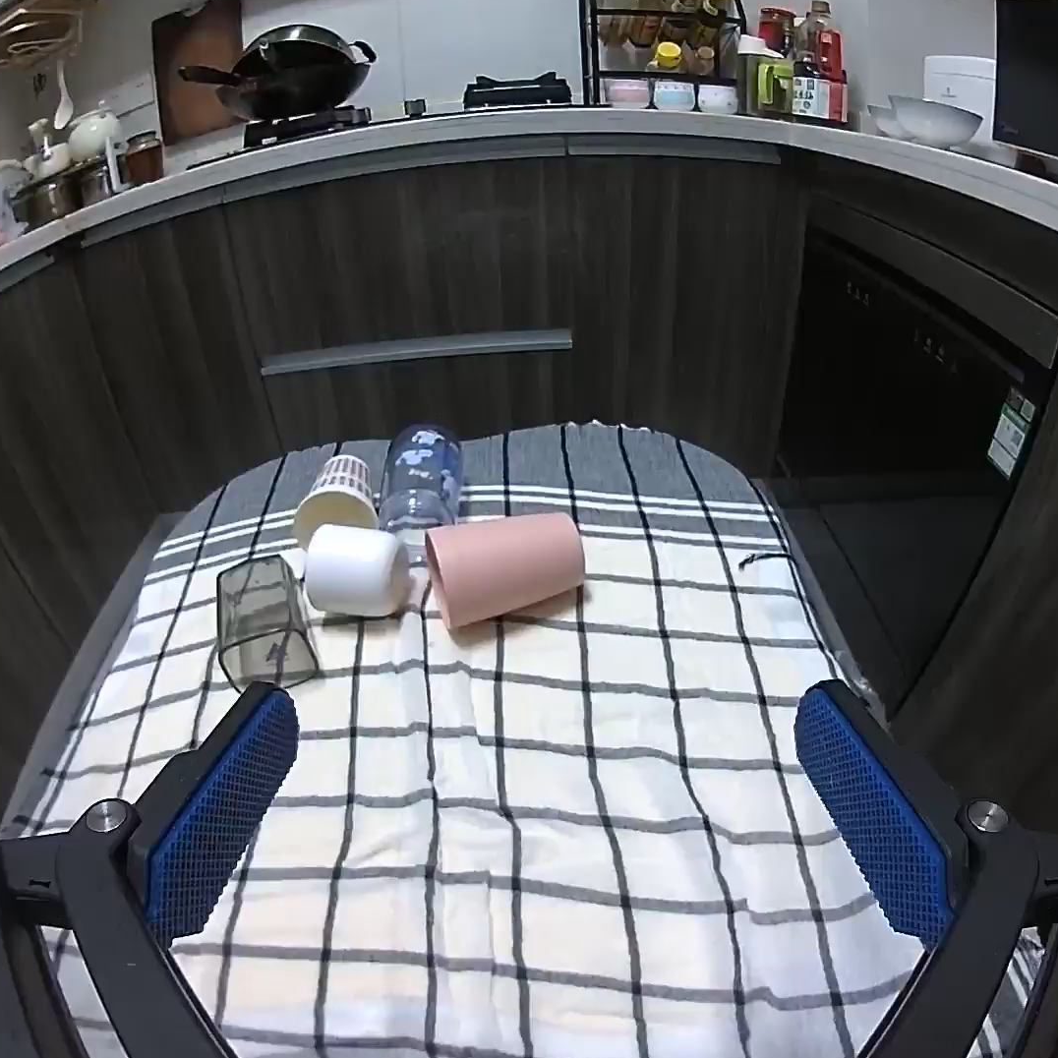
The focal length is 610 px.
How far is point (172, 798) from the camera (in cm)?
7.1
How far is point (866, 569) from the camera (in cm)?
81.9
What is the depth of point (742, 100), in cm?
100.5
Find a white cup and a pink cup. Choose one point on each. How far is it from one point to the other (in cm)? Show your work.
White cup: pixel (359, 572), depth ≈ 42.2 cm
Pink cup: pixel (485, 567), depth ≈ 41.3 cm
Difference across the image ≈ 9.3 cm
Depth difference = 42.2 - 41.3 = 0.9 cm
Distance = √(difference across the image² + depth difference²) = √(9.3² + 0.9²) = 9.3 cm
